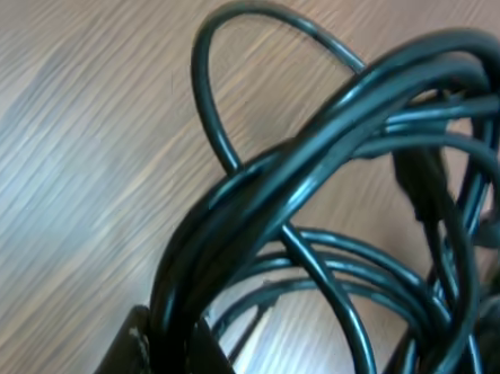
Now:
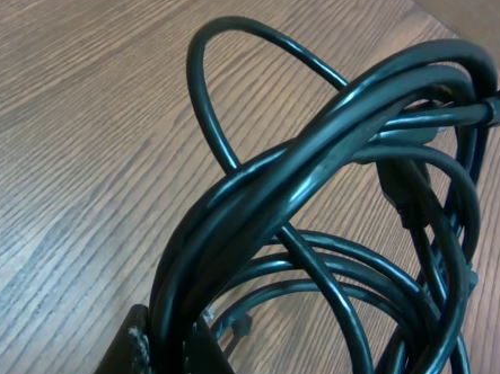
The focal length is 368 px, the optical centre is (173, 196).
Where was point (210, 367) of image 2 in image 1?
on the gripper
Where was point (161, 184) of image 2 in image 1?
[152, 22]
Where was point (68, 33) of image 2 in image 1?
out of view
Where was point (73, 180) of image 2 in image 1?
[70, 13]
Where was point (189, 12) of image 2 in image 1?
out of view
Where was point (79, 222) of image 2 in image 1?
[77, 51]
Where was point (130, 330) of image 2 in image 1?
on the gripper
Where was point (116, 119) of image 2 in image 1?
out of view
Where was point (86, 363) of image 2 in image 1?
[87, 165]
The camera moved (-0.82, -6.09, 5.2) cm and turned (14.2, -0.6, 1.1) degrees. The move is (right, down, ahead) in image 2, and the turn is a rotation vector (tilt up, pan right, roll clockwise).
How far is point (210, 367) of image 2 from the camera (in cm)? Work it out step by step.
In image 1: it moves with the camera, so can't triangulate
Estimated depth ≈ 6.3 cm
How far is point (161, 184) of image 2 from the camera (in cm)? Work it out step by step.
In image 1: (152, 22)
Lens distortion: small
Corrected for the turn = (152, 22) rotated by (-14.2, 0.6, -1.1) degrees = (155, 124)
Parallax in y = 124 − 184 = -60 px
Pixels from centre = 124 − 196 = -72 px
Depth = (focal length × move down − pixels from centre × move ahead) / parallax = (368 × (-6.09) − (-72) × 5.2) / (-60) = (-2241.12 − (-374.4)) / (-60) = -1866.72 / (-60) = 31.1 cm
